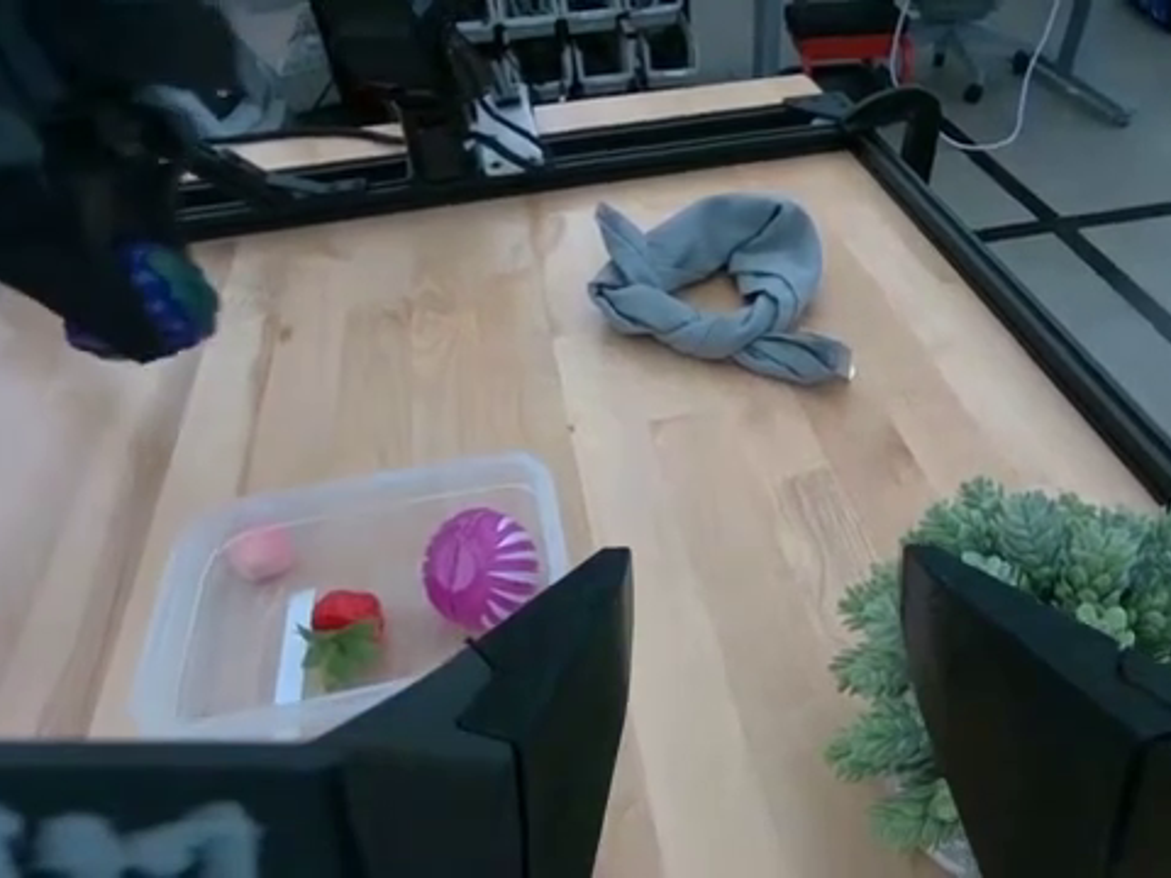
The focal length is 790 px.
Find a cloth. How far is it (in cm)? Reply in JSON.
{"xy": [742, 235], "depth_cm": 56.5}
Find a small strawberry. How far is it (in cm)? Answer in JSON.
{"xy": [340, 635], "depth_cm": 34.5}
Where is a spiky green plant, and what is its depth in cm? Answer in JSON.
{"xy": [1120, 564], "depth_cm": 23.2}
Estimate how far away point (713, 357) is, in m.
0.513
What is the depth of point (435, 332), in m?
0.547
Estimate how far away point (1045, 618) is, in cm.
8.0
